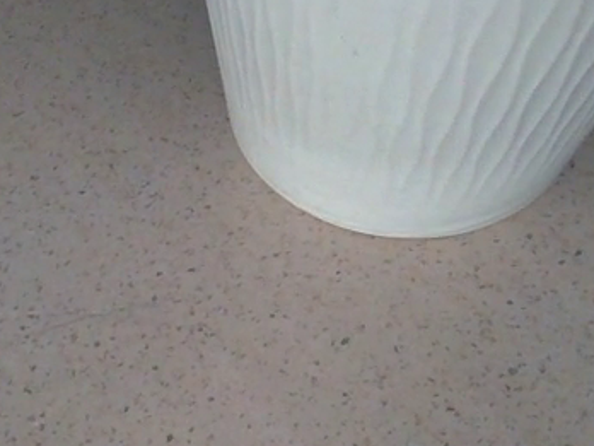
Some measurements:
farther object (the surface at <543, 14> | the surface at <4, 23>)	surface at <4, 23>
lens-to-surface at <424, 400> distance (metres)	0.343
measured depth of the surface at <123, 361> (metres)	0.348
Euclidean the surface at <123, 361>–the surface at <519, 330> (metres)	0.210
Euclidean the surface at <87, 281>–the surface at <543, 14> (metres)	0.262
